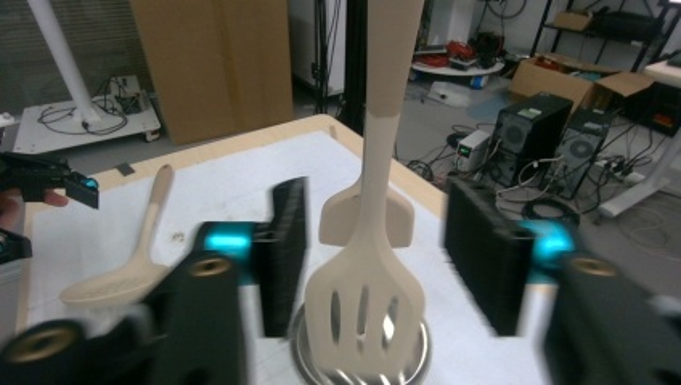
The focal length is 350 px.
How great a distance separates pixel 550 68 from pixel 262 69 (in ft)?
6.363

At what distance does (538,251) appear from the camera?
0.072m

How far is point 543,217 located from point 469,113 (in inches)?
44.02

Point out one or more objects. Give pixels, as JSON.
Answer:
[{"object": "slotted turner", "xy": [365, 299]}]

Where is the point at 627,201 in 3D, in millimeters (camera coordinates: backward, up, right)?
(-1515, -43, 1252)

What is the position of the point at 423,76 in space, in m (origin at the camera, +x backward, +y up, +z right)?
(-2.866, 0.949, 0.675)

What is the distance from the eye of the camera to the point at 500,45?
2976 mm

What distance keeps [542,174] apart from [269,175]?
1471 mm

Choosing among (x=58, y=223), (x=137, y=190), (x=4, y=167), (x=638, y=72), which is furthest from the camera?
(x=638, y=72)

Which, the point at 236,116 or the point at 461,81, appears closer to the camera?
the point at 236,116

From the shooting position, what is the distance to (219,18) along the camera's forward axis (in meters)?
1.710

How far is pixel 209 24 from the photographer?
170.3 centimetres

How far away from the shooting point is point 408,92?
2.700m

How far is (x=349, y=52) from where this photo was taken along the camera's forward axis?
1464 millimetres

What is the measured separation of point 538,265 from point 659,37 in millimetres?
3197

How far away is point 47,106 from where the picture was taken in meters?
2.112

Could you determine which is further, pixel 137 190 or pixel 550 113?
pixel 550 113

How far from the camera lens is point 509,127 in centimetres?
157.7
